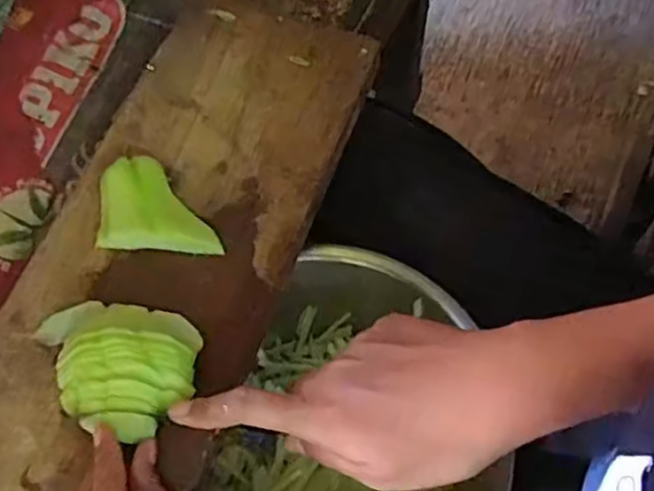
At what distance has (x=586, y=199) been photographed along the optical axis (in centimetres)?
120.0

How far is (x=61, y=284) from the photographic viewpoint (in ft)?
1.387

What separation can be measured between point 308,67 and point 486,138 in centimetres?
81.6

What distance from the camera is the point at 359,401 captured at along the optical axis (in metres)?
0.327

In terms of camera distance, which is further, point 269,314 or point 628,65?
point 628,65

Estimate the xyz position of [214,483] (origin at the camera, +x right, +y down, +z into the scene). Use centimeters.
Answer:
(-8.2, 17.2, 50.4)

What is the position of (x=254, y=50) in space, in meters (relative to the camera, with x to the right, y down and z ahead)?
(-0.051, -0.138, 0.493)

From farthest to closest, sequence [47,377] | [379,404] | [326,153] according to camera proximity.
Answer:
1. [326,153]
2. [47,377]
3. [379,404]

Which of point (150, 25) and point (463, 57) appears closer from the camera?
point (150, 25)

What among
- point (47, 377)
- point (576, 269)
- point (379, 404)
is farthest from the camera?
point (576, 269)

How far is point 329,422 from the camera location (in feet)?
1.079

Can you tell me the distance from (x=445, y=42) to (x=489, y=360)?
1107 mm

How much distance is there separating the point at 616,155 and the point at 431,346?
1.007 meters

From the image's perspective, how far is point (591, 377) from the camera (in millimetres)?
309

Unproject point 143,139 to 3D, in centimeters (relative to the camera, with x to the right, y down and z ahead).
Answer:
(-12.2, -7.0, 46.2)

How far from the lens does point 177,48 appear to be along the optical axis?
0.497 m

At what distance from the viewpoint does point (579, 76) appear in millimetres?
1308

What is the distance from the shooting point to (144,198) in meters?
0.416

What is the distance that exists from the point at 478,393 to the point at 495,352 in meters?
0.021

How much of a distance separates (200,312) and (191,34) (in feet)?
0.695

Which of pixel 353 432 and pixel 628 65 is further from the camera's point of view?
pixel 628 65

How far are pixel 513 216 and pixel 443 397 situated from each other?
0.238 m

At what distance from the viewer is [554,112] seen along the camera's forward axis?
1273mm
